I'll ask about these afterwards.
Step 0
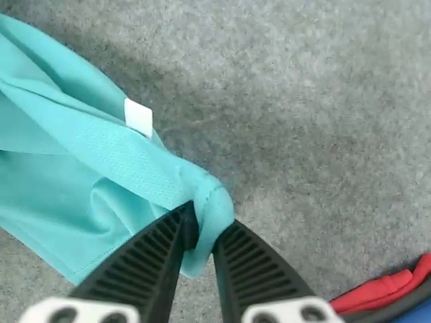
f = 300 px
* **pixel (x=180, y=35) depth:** 24.0 cm
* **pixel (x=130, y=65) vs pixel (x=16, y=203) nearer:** pixel (x=16, y=203)
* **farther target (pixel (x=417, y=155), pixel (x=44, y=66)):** pixel (x=417, y=155)
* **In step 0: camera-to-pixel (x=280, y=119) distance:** 26.0 cm
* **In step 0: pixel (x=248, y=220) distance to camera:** 26.7 cm
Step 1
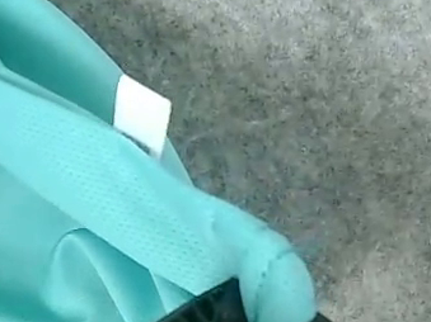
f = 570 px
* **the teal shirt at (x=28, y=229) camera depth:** 22.1 cm
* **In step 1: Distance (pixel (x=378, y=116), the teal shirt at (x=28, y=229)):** 14.7 cm
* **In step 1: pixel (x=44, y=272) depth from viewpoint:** 22.4 cm
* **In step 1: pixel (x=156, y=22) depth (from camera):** 24.1 cm
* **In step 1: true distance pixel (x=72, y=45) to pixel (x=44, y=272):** 8.5 cm
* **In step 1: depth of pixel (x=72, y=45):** 19.7 cm
